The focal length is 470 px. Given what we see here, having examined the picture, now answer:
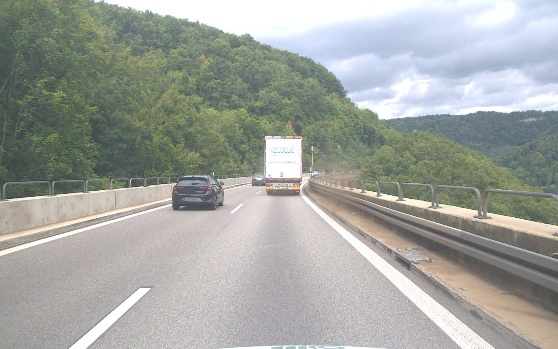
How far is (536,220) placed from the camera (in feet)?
19.3

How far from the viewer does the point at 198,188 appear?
17987 mm

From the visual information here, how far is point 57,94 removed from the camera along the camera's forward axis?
28070 millimetres

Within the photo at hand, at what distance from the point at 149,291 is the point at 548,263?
14.9 feet

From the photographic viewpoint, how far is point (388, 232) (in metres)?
10.9

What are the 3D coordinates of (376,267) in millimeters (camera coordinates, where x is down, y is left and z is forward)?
(1479, -1501, 7610)

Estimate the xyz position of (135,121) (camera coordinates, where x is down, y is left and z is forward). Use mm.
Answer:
(-4159, 12884, 40782)

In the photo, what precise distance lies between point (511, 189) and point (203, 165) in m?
48.4

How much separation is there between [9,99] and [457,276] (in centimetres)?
3233

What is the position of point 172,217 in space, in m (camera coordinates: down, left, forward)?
(1.50, 3.75, 15.89)

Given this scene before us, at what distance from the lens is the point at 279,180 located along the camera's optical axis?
114 feet

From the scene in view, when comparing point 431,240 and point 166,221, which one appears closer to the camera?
point 431,240

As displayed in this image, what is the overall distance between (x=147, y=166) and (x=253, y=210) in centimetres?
2464

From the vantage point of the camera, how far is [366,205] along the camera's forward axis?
13.8 metres

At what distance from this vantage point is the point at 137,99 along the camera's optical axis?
50.2 metres

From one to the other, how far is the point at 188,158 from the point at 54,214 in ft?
97.4

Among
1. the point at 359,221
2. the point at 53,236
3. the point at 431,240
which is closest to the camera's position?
the point at 431,240

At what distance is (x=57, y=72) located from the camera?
26.4 metres

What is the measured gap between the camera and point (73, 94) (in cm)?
2541

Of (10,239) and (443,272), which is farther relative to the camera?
(10,239)

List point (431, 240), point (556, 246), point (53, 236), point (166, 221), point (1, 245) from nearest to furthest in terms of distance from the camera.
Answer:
point (556, 246), point (431, 240), point (1, 245), point (53, 236), point (166, 221)

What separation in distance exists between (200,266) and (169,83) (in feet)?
150

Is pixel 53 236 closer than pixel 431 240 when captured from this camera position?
No
